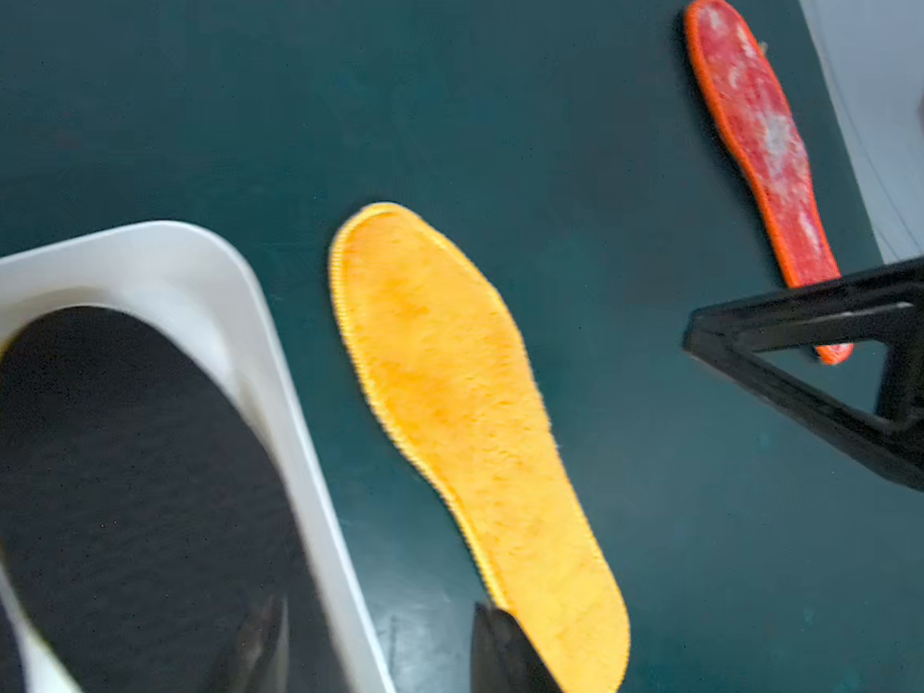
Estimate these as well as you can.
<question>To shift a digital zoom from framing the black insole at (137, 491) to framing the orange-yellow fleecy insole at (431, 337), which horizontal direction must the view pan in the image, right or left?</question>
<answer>right</answer>
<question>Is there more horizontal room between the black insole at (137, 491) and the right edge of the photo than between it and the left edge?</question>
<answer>yes</answer>
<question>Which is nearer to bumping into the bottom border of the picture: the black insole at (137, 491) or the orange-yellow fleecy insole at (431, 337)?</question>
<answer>the black insole</answer>
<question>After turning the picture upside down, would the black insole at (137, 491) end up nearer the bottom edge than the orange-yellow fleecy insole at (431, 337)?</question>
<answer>no</answer>
